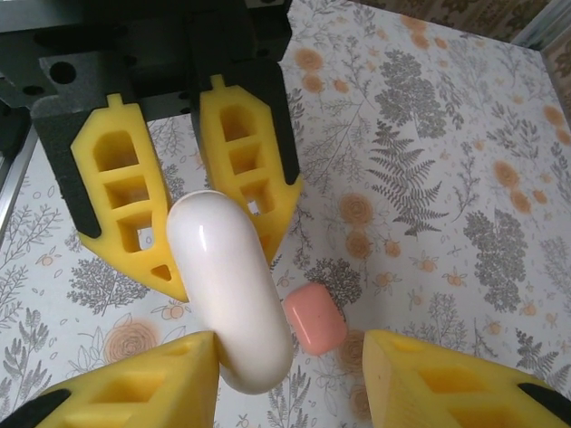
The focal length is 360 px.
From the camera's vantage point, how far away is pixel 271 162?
111 mm

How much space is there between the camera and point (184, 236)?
0.295 feet

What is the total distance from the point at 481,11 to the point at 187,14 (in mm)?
723

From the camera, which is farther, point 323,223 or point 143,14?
point 323,223

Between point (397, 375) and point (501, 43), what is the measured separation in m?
0.71

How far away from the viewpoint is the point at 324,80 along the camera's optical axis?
455 mm

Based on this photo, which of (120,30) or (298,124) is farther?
(298,124)

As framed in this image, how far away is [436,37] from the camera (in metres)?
0.56

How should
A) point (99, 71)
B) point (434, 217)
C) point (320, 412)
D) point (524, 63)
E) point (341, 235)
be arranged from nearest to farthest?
point (99, 71) < point (320, 412) < point (341, 235) < point (434, 217) < point (524, 63)

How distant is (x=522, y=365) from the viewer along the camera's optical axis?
1.191 feet

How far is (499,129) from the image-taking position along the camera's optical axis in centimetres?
50.4

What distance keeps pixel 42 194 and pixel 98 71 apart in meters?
0.28

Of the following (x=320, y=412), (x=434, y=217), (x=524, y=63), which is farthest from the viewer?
(x=524, y=63)

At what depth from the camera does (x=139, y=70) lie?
0.384 ft

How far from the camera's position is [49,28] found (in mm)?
89

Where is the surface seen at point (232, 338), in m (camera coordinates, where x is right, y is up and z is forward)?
(-0.013, -0.032, 0.089)

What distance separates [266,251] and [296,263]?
232 millimetres

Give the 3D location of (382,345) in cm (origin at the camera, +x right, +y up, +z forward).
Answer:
(2.2, -3.0, 8.0)

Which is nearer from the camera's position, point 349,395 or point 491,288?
point 349,395

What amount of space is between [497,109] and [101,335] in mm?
579

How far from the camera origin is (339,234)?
370 millimetres

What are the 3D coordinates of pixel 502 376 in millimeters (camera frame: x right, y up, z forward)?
(41, -31, 65)

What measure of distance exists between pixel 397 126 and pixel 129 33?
0.41 meters
